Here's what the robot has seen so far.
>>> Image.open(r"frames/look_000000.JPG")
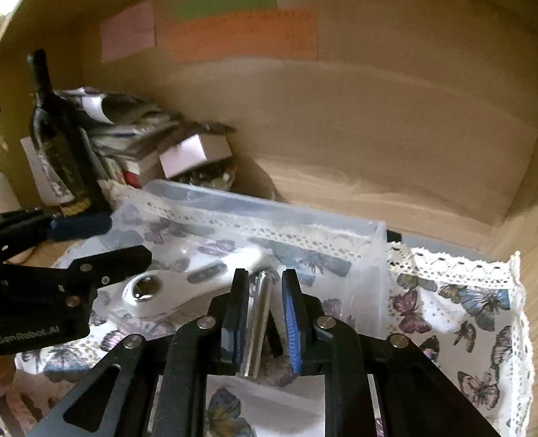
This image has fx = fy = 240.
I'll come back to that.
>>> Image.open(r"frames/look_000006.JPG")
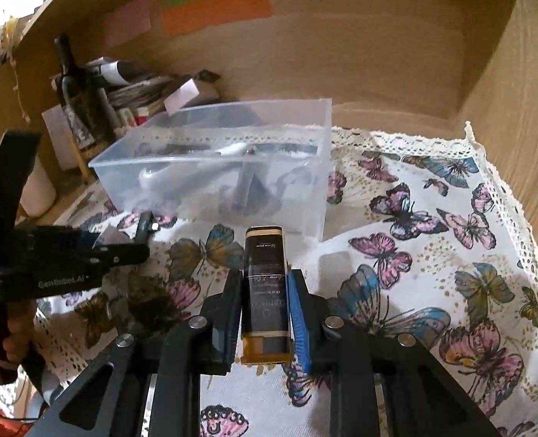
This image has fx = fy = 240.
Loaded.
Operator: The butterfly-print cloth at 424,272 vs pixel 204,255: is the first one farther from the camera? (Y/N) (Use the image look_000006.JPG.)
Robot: N.
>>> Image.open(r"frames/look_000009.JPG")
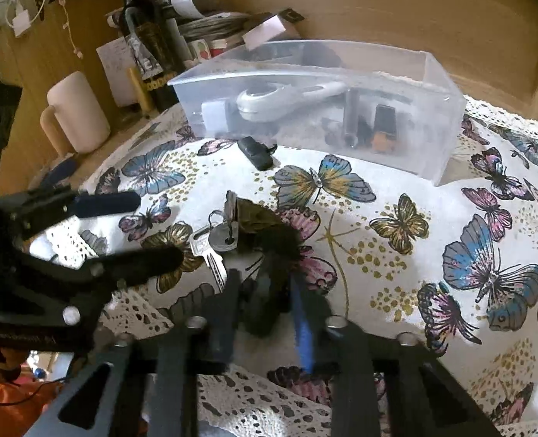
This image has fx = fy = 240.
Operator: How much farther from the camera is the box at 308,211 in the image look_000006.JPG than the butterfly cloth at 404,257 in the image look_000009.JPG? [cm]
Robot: 5.5 cm.
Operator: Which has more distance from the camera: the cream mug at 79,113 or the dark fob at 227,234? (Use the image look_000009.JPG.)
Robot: The cream mug.
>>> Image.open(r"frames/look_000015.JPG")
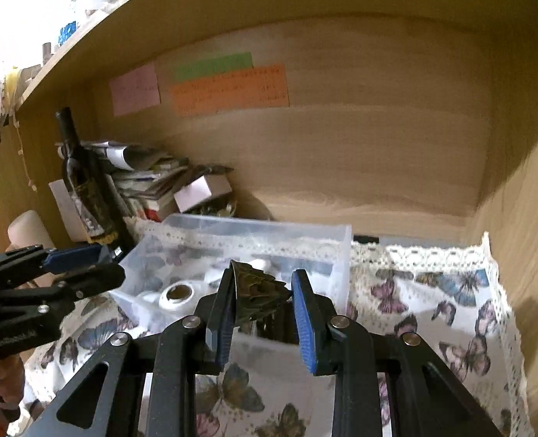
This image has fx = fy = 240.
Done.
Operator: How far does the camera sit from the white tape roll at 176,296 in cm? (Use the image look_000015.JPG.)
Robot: 24.7 cm.
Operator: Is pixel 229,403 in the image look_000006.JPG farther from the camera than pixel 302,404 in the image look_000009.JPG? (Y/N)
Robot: Y.
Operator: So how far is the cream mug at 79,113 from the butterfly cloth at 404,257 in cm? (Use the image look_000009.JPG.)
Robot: 47.2 cm.
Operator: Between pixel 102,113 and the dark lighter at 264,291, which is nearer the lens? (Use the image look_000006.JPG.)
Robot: The dark lighter at 264,291.
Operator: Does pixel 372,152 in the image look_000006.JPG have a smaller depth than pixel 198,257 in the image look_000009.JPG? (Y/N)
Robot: N.
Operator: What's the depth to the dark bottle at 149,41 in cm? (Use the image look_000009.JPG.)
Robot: 24.8 cm.
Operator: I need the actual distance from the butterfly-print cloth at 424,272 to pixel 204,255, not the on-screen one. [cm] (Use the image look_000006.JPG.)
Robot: 18.2 cm.
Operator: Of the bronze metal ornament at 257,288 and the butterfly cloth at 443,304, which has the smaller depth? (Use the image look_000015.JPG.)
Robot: The bronze metal ornament.
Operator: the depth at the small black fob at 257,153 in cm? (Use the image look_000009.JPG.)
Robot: 20.1 cm.
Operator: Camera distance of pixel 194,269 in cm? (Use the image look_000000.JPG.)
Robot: 24.8 cm.
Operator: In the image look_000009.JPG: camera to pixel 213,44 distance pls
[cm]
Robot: 29.6 cm.
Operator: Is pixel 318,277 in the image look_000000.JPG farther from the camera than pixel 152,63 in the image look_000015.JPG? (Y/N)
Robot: N.
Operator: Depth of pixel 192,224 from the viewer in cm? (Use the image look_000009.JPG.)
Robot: 16.7 cm.
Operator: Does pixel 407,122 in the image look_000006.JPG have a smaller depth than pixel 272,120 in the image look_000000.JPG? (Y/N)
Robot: N.
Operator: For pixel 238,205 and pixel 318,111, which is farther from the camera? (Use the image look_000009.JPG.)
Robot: Pixel 318,111.
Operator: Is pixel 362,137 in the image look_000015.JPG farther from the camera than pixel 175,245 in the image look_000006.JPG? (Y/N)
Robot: Y.
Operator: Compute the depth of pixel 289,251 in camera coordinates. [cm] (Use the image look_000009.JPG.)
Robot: 12.2 cm.
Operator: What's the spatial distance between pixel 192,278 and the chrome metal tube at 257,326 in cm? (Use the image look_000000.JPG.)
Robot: 12.1 cm.
